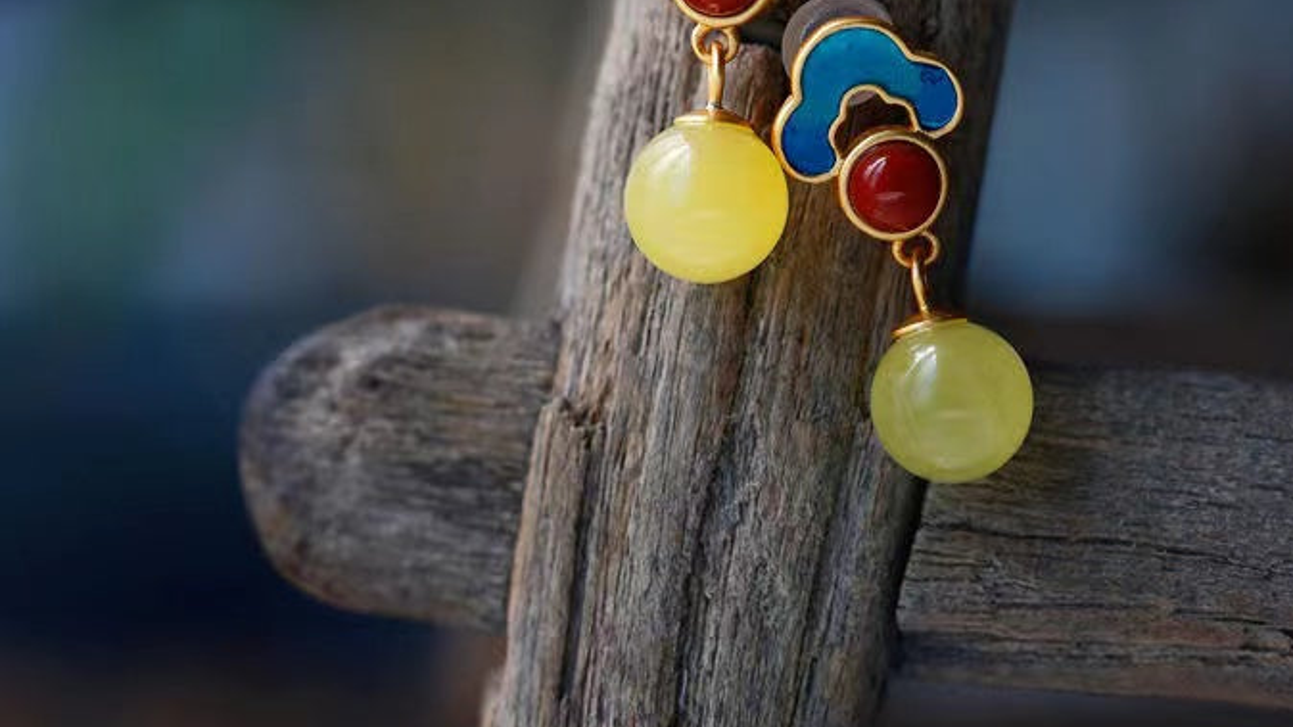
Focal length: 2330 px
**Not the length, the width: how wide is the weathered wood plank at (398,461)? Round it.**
2 centimetres

